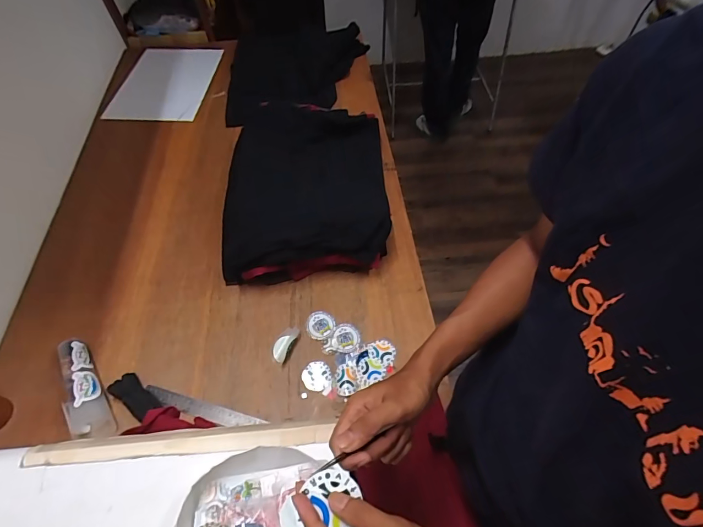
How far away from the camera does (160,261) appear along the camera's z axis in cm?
88.5

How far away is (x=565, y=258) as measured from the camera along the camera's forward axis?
12.94 inches

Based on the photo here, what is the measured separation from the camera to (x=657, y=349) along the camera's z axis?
9.69 inches

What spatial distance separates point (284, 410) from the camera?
70.9cm

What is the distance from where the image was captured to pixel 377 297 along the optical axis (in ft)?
2.757

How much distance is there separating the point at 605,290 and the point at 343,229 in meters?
0.572

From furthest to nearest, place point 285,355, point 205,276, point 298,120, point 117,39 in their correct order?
point 117,39 > point 298,120 > point 205,276 > point 285,355

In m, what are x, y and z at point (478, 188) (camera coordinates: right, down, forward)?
(0.687, -0.405, 2.083)

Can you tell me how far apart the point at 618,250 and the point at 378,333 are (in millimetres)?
559

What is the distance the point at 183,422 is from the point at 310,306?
0.319 m

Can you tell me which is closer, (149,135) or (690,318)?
(690,318)

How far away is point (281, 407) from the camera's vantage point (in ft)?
2.334

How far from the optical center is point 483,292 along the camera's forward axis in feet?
1.545

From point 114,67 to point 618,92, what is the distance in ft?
5.370

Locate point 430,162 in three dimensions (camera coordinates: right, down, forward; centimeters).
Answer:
(45.0, -57.8, 219.5)

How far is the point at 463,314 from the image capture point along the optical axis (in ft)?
1.499

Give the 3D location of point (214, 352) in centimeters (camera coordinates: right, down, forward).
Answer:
(-27.4, 17.9, 76.7)

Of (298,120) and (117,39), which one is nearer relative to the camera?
(298,120)

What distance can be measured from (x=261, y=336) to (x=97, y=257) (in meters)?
0.445

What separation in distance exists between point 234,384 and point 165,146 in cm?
72.5

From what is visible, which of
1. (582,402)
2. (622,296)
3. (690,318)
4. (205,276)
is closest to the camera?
(690,318)

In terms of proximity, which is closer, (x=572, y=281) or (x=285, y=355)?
(x=572, y=281)

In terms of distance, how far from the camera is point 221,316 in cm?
81.6
